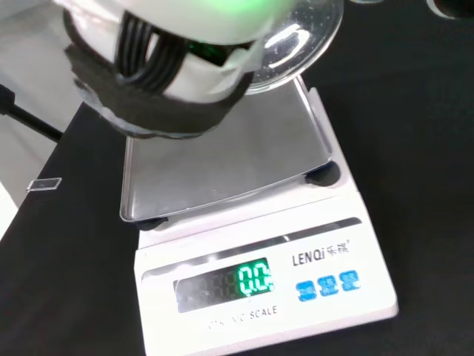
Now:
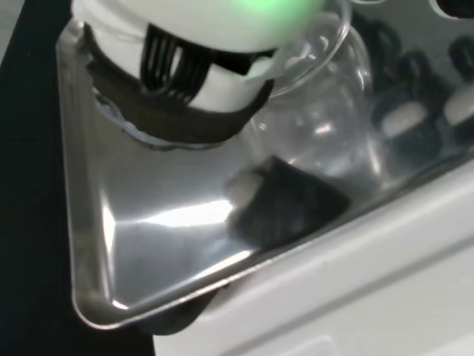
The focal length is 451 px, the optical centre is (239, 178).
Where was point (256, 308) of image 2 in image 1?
[175, 229]
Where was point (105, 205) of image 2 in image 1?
[134, 187]
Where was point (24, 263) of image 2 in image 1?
[80, 212]
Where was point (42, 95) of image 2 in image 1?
[106, 130]
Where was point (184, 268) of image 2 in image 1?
[156, 211]
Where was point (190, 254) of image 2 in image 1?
[159, 207]
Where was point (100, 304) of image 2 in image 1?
[126, 215]
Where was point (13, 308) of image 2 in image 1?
[71, 231]
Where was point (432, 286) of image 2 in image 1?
[226, 230]
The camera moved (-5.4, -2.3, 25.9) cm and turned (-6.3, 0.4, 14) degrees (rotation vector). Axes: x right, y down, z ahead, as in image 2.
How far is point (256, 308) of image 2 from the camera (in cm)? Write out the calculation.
Match in image 1: (175, 229)
Lens distortion: small
Without the rotation = (175, 229) rotated by (6.3, -0.4, -14) degrees = (180, 194)
Parallax in y = 194 - 308 = -114 px
Pixels from centre = 194 - 178 = 16 px
Depth = (focal length * move down - pixels from centre * move ahead) / parallax = (451 * (-2.3) - 16 * 25.9) / (-114) = (-1037.3 - 414.4) / (-114) = -1451.7 / (-114) = 12.7 cm
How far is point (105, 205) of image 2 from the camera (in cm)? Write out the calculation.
Match in image 1: (134, 187)
Lens distortion: small
Without the rotation = (134, 187) rotated by (6.3, -0.4, -14) degrees = (130, 163)
Parallax in y = 163 - 205 = -42 px
Pixels from centre = 163 - 178 = -15 px
Depth = (focal length * move down - pixels from centre * move ahead) / parallax = (451 * (-2.3) - (-15) * 25.9) / (-42) = (-1037.3 - (-388.5)) / (-42) = -648.8 / (-42) = 15.4 cm
